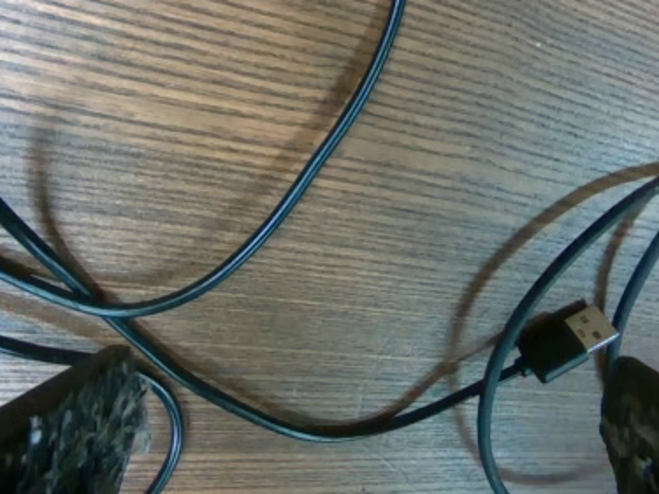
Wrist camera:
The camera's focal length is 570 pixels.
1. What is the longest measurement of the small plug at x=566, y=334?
around 3 centimetres
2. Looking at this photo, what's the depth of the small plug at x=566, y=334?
around 17 centimetres
